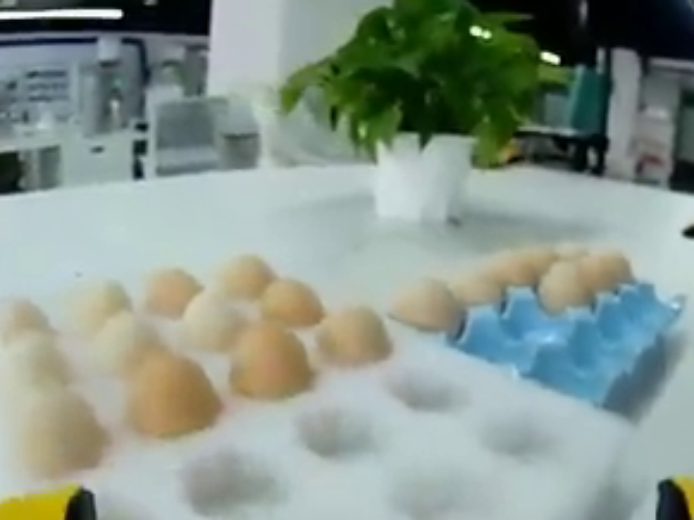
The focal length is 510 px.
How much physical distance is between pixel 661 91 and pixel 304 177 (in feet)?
18.44

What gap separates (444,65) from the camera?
23.54 inches

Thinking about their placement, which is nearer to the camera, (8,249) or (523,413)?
(523,413)

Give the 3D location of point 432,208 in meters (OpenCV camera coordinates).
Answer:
(0.124, -0.074, 0.725)

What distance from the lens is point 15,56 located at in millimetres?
4699

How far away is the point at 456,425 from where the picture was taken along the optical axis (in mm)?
203

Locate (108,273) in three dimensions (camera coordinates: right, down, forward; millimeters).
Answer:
(-231, 13, 453)

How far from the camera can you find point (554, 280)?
13.10 inches

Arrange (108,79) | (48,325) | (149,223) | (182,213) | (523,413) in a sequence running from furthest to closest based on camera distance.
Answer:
(108,79)
(182,213)
(149,223)
(48,325)
(523,413)

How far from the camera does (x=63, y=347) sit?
219 millimetres

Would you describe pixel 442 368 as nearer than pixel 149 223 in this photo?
Yes

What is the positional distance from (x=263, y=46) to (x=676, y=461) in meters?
3.53

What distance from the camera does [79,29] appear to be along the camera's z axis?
505.3 centimetres

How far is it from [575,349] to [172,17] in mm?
6262

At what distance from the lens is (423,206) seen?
724 millimetres

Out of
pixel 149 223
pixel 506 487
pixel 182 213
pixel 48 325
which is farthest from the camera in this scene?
pixel 182 213

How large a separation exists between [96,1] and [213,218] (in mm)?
5813

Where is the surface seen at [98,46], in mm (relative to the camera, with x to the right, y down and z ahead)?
(-3025, -2561, 5222)

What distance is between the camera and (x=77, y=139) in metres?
2.37

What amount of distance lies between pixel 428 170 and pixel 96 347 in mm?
554

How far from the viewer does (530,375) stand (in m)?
0.25

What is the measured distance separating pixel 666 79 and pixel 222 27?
4.87 meters

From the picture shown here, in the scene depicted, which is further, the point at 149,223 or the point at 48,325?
the point at 149,223
